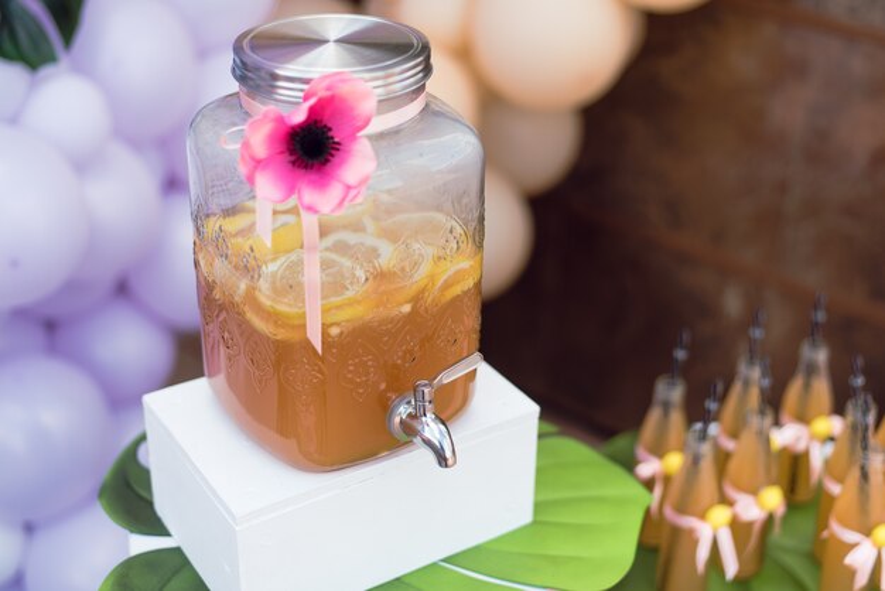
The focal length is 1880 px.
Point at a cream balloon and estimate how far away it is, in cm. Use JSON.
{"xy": [503, 235], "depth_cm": 174.3}
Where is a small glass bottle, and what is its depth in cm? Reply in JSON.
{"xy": [663, 441], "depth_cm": 148.2}
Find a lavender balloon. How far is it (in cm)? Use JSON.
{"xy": [119, 211], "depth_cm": 142.7}
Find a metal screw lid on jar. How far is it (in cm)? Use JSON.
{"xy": [328, 53], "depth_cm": 111.9}
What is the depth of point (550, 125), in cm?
175.8
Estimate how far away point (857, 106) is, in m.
1.693
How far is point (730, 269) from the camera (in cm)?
187.8
